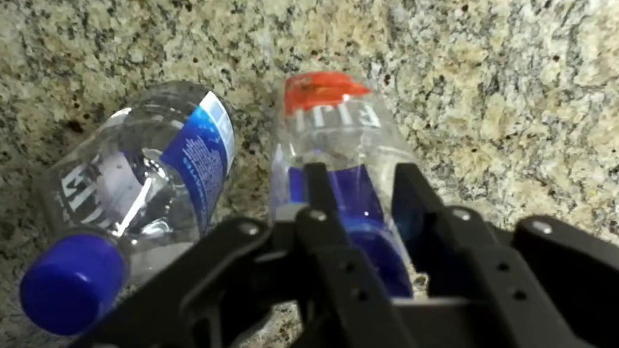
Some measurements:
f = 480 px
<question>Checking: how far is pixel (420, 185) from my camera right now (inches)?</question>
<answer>around 6.1 in</answer>
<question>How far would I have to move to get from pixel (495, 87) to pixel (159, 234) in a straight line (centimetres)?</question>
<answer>around 23.0 cm</answer>
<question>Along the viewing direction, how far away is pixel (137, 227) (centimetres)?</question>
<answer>around 17.9 cm</answer>
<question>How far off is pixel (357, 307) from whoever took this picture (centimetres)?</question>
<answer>around 8.8 cm</answer>
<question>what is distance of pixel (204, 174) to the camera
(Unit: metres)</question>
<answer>around 0.224 m</answer>
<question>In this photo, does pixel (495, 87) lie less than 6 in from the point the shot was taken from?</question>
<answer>no</answer>
